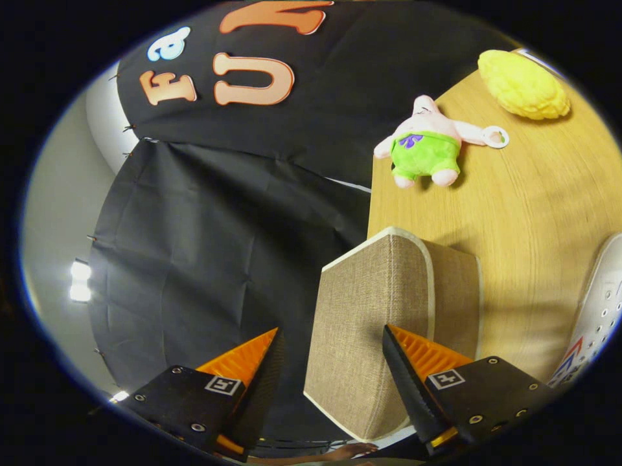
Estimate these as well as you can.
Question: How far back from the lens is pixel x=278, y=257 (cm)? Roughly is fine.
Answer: 88 centimeters

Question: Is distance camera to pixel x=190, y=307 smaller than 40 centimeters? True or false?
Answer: false

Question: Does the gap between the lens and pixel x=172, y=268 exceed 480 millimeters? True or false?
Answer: true

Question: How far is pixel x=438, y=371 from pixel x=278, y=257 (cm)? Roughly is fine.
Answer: 84 centimeters

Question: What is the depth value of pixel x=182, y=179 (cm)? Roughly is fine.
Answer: 86 centimeters

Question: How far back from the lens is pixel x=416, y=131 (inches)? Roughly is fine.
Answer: 11 inches

